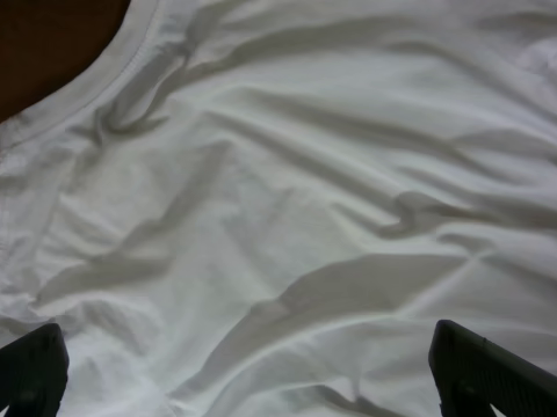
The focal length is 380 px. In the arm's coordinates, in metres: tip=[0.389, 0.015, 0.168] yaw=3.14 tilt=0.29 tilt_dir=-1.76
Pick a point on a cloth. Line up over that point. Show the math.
Cloth: at (313, 177)
Where the gripper would land: (237, 213)
Offset right in the image: about 0.055 m
Offset up in the image: about 0.027 m
Image right, in the arm's axes = (cos(yaw), sin(yaw)) = (cos(3.14), sin(3.14)) = (-1.000, 0.002)
Image up, in the arm's axes = (-sin(yaw), cos(yaw)) = (-0.002, -1.000)
Move = offset right * image right + offset up * image up = 0.055 * (-1.000, 0.002) + 0.027 * (-0.002, -1.000) = (-0.055, -0.027) m
Goal = tip + move = (0.389, 0.015) + (-0.055, -0.027) = (0.334, -0.012) m
Distance to move = sqrt((-0.055)^2 + (-0.027)^2) = 0.061 m
Lined up to begin with (within 0.02 m)? 0.061 >= 0.02, so no
